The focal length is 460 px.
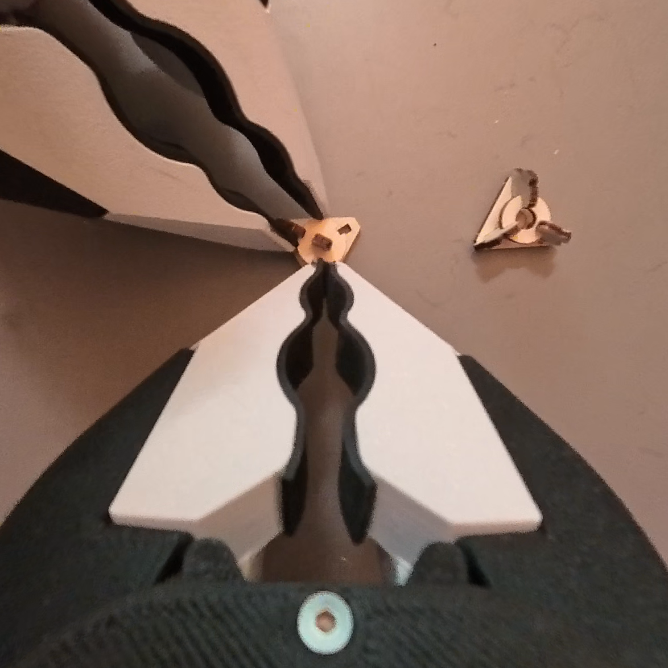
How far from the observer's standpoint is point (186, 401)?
83mm

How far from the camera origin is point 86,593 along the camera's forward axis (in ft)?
0.189

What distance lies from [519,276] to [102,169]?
0.478 feet

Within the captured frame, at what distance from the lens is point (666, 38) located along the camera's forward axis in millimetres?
162

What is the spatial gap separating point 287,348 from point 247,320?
14 millimetres

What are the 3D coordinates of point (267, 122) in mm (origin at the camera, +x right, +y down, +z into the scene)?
(-18, -57, 118)

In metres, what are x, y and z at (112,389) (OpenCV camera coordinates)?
(-0.086, 0.020, 0.177)

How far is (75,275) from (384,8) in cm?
14.9

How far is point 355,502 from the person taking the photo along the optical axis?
0.079m

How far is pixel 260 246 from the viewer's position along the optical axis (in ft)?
0.482

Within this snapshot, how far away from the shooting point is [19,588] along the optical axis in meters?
0.058

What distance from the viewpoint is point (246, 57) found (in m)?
0.108

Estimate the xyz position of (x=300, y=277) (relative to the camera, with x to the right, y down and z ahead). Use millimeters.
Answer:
(-9, -16, 121)

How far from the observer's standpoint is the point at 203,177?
116 millimetres

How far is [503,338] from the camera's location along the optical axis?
0.593ft
